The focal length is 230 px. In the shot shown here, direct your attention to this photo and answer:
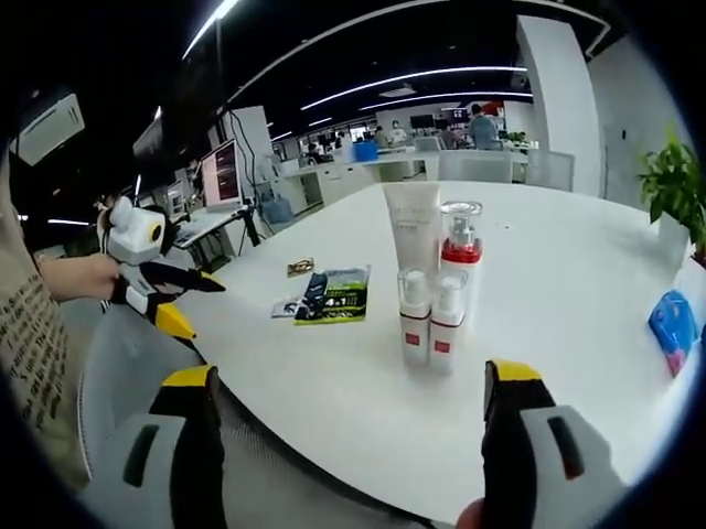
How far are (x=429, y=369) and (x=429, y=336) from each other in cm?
5.5

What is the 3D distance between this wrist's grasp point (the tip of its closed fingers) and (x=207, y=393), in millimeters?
90

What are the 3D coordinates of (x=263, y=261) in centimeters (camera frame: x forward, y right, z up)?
(60.2, -23.9, 0.6)

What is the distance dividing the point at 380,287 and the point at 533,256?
1.052ft

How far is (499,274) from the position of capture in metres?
0.341

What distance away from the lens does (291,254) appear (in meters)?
0.604

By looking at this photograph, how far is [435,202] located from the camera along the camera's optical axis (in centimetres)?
20.0

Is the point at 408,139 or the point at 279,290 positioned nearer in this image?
the point at 279,290

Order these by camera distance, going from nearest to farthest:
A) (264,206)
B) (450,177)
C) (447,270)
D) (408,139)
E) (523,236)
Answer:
(447,270) → (523,236) → (450,177) → (264,206) → (408,139)

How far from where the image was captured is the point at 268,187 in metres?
3.602

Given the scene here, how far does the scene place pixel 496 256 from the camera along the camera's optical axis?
392 mm

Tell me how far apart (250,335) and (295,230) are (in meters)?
0.492

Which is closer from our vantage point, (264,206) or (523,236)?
(523,236)

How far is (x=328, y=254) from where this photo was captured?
21.88 inches

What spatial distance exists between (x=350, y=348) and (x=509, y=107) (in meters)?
5.921

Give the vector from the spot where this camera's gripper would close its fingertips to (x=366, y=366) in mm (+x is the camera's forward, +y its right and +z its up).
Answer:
(128, 7, -66)

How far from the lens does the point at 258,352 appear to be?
0.308 meters

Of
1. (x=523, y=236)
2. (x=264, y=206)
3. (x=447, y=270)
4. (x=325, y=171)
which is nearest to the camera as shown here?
(x=447, y=270)

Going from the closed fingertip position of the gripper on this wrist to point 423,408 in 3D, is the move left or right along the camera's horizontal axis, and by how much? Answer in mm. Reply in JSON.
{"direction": "right", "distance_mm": 60}

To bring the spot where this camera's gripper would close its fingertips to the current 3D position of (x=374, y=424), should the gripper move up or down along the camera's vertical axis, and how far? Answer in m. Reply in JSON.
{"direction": "down", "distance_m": 0.102}

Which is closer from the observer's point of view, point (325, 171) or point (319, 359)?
point (319, 359)

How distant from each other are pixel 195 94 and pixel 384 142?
16.272 feet

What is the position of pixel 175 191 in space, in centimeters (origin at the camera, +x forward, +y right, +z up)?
(122.2, -121.8, 50.7)

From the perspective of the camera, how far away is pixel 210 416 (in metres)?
0.062

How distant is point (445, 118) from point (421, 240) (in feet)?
16.510

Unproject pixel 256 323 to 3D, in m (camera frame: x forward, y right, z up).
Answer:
(0.369, -0.163, -0.103)

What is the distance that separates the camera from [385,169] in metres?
3.074
